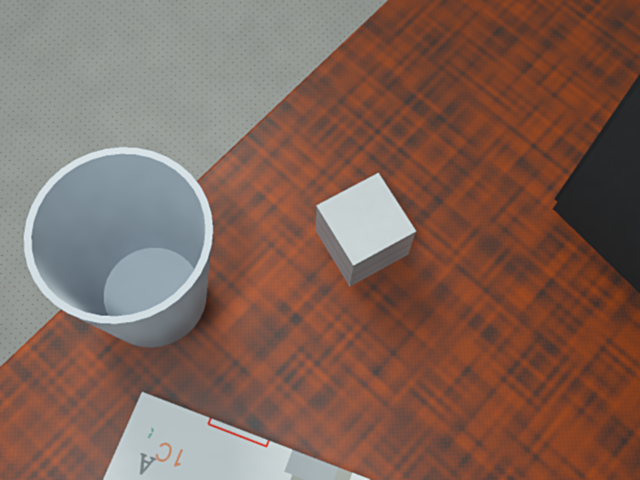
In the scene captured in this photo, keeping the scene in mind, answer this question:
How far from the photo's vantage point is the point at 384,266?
1.613 ft

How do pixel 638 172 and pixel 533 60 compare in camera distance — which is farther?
pixel 533 60

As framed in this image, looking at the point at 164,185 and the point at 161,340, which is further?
the point at 161,340

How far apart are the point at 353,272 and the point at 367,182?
4.7 cm

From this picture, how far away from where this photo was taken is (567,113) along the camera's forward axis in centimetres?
52.7

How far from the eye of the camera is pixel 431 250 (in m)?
0.497

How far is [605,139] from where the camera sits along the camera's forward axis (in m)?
0.422

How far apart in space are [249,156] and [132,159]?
0.113m

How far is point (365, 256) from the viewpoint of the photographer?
17.98 inches

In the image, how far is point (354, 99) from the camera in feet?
1.732

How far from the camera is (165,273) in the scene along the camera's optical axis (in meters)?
0.486

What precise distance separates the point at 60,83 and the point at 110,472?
1219 mm

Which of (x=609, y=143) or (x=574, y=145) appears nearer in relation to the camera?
(x=609, y=143)

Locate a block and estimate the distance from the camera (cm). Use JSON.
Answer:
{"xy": [364, 229], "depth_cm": 46.1}

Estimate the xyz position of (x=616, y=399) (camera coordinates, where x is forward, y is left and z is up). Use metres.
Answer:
(0.472, -0.153, -0.083)

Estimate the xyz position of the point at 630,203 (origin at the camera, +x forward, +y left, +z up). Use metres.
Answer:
(0.440, -0.150, 0.018)

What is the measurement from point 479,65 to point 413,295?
0.148 m

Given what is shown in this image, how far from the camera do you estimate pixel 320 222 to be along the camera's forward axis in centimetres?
47.7
